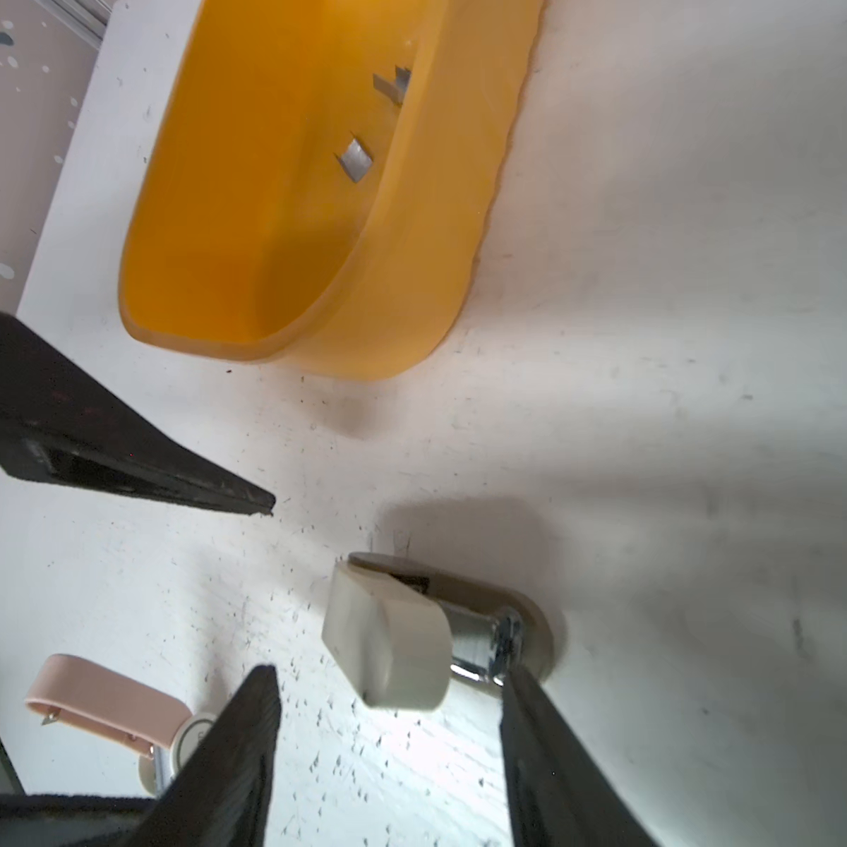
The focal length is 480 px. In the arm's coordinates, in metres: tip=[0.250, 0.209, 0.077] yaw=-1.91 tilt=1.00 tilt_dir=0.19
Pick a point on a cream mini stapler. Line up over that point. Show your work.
Cream mini stapler: pixel (387, 637)
Where the gripper would land: (405, 682)
Gap right in the picture ≈ -0.003 m
Gap up in the picture ≈ 0.008 m
Picture right, in the arm's axes = (cos(yaw), sin(yaw)) = (cos(-1.91), sin(-1.91)) = (-0.333, -0.943)
Picture up, in the arm's axes = (-sin(yaw), cos(yaw)) = (0.943, -0.333)
Move = gap right × picture right + gap up × picture up = -0.003 × (-0.333, -0.943) + 0.008 × (0.943, -0.333) = (0.009, 0.000) m
Target = tip + move = (0.250, 0.209) + (0.009, 0.000) = (0.259, 0.209) m
Length of the move = √(0.009² + 0.000²) = 0.009 m
Lined up before the move (within 0.02 m)? 0.009 < 0.02, so yes
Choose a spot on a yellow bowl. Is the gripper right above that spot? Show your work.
Yellow bowl: pixel (226, 219)
Where the gripper would land: (405, 682)
Gap right in the picture ≈ -0.123 m
Gap up in the picture ≈ 0.189 m
Picture right, in the arm's axes = (cos(yaw), sin(yaw)) = (cos(-1.91), sin(-1.91)) = (-0.333, -0.943)
Picture up, in the arm's axes = (-sin(yaw), cos(yaw)) = (0.943, -0.333)
Move = gap right × picture right + gap up × picture up = -0.123 × (-0.333, -0.943) + 0.189 × (0.943, -0.333) = (0.219, 0.053) m
Target = tip + move = (0.250, 0.209) + (0.219, 0.053) = (0.469, 0.262) m
Length of the move = √(0.219² + 0.053²) = 0.225 m
Lined up (within 0.02 m)? 0.225 ≥ 0.02, so no
